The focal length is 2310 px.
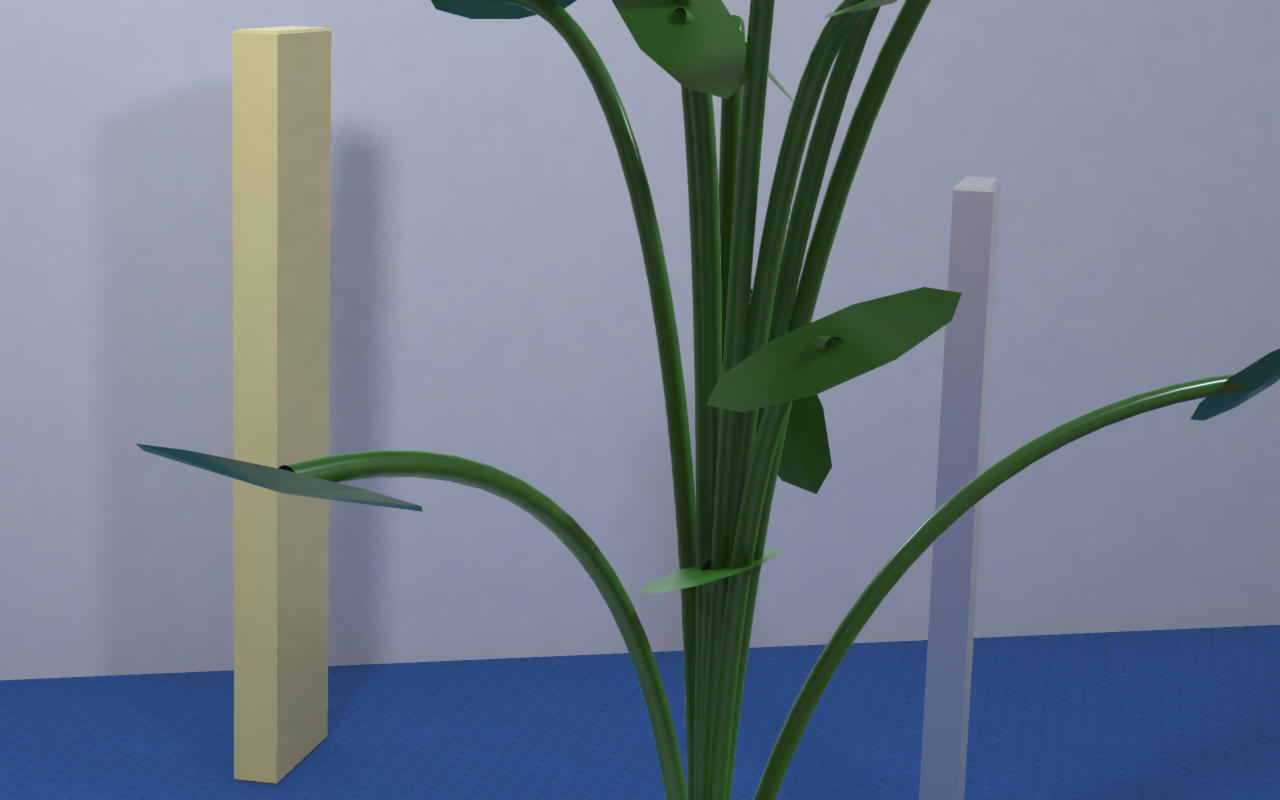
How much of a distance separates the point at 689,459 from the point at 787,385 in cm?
5.5

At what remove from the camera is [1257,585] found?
3842 mm

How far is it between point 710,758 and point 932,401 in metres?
3.25

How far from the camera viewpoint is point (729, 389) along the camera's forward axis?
378 mm

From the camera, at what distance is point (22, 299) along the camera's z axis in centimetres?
327.4

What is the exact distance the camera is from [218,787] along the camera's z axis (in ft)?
9.74

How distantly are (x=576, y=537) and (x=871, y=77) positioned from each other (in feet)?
0.31

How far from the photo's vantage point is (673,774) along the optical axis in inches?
16.37

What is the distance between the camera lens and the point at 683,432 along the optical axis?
425 millimetres

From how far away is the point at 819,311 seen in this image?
3.56 m

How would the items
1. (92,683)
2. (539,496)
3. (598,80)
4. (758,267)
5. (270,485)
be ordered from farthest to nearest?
1. (92,683)
2. (598,80)
3. (758,267)
4. (539,496)
5. (270,485)

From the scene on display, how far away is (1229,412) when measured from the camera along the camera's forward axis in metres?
3.77

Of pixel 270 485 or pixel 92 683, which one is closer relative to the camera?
pixel 270 485

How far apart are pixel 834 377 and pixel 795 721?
0.09 m

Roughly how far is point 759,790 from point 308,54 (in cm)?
256.2

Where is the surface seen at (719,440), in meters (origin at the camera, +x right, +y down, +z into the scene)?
(0.014, 0.007, 0.409)

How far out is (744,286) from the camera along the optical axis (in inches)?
15.68

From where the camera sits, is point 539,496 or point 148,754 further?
point 148,754

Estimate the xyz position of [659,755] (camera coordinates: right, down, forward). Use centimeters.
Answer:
(0.4, 6.4, 41.5)

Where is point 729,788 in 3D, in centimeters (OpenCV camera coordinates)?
(1.7, 7.2, 42.8)

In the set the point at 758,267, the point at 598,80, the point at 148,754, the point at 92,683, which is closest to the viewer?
the point at 758,267
